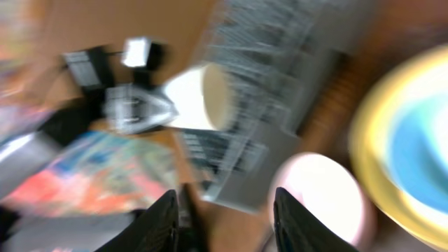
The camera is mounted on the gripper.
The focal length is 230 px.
left or right of the jaws: the yellow plate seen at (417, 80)
right
Sideways, where's the blue bowl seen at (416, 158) compared to the fingertips, in centimeters?
right: 18.6 cm
How deep is the blue bowl relative to the fingertips, in the gripper's pointing direction, in centimeters?
11.3 cm
